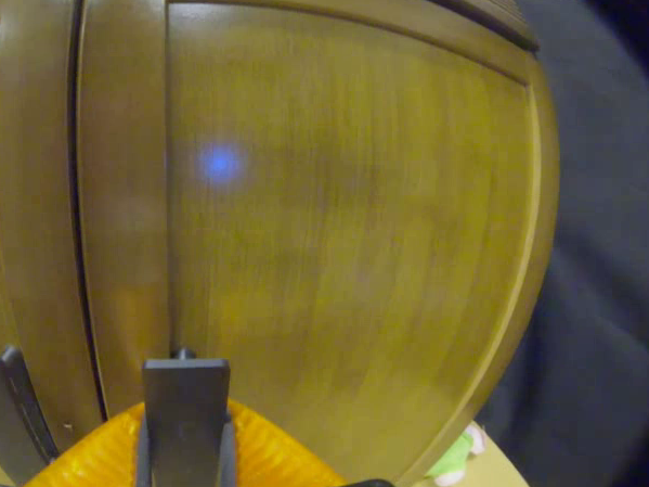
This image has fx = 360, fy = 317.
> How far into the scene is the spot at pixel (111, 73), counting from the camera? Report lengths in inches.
Depth: 3.5 in.
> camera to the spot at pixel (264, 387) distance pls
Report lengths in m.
Approximately 0.165 m.
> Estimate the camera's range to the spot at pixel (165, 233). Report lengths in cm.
Looks like 11.3 cm.
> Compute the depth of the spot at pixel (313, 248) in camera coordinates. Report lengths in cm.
Maybe 14.8 cm.
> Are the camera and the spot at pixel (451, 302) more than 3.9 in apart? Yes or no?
yes
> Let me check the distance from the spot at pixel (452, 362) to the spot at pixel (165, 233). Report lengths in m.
It's about 0.208 m.
